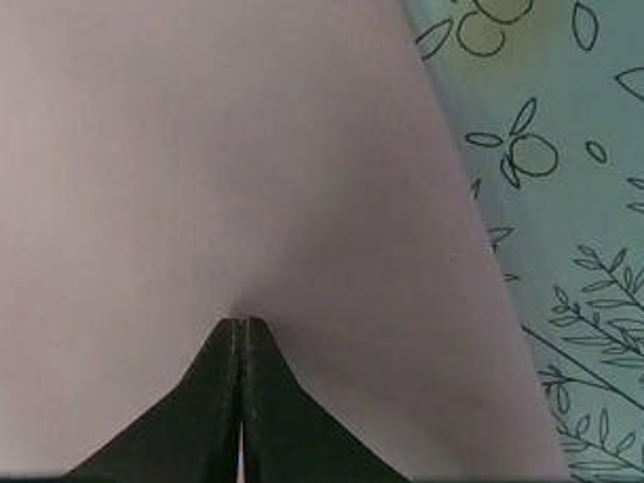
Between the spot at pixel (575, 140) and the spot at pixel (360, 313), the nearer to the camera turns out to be the spot at pixel (575, 140).
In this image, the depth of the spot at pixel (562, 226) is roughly 12.9 centimeters.
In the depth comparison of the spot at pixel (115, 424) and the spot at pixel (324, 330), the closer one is the spot at pixel (324, 330).
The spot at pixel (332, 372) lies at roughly 15.5 centimeters from the camera.
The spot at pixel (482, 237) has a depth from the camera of 13.3 centimeters.
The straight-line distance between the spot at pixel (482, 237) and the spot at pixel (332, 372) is 4.0 centimeters.
